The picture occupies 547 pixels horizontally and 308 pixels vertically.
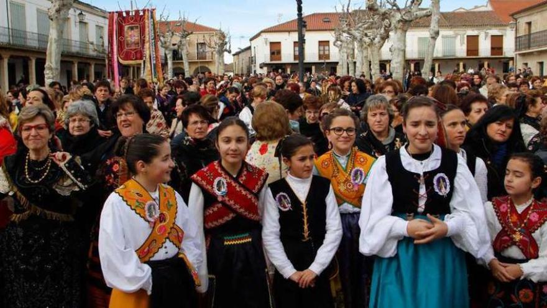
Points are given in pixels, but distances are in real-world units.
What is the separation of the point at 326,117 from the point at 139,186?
172 cm

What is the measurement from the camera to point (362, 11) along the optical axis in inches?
1902

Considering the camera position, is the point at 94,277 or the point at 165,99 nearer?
the point at 94,277

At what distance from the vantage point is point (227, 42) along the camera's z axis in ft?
182

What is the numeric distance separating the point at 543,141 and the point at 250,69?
6481 centimetres

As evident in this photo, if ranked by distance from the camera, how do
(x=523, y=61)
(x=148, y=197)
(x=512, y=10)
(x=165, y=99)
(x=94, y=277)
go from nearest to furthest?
(x=148, y=197) → (x=94, y=277) → (x=165, y=99) → (x=523, y=61) → (x=512, y=10)

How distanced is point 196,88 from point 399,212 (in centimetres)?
1087

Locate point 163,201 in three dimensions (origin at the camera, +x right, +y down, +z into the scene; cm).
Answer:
(-67, 29, 340)

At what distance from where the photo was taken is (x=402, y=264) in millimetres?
3400

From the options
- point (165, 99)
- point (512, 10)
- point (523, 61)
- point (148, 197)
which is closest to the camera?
point (148, 197)

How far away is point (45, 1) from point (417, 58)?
36217 millimetres

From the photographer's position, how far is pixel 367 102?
197 inches

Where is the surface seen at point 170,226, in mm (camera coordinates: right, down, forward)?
(-622, 440, 3377)

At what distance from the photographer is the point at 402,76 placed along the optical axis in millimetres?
19641

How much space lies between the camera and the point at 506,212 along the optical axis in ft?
12.5

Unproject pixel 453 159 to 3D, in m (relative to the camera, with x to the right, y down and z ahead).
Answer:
(1.12, 0.03, 3.48)

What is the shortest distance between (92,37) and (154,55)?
106ft

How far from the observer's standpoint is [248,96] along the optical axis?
11.0 metres

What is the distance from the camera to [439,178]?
3.41 metres

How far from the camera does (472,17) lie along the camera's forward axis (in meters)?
57.9

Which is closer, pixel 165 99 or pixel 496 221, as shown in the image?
pixel 496 221

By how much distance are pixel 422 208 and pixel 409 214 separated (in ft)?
0.27

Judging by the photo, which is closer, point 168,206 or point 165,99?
point 168,206
